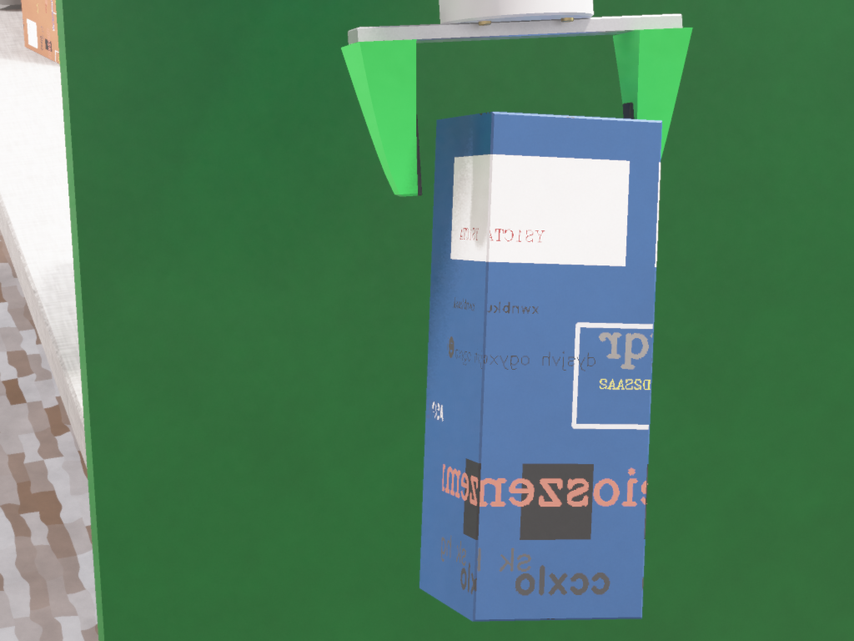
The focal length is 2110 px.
Does point (452, 128) appear closer to the camera than point (695, 508) in this picture? (yes/no) yes
Would point (504, 594) be more than 300 mm from the camera in this shot? (yes/no) yes
Distance of the box located at (540, 365) from the lens, in mm? 802 mm, roughly.
Distance from camera to point (564, 132): does it exceed 1700 mm? (yes/no) no
Say whether point (458, 573) is located less than 1500 mm from the camera that shot this. (yes/no) yes
At what distance from the camera does point (567, 243) appear, in mm? Maybe 803 mm.
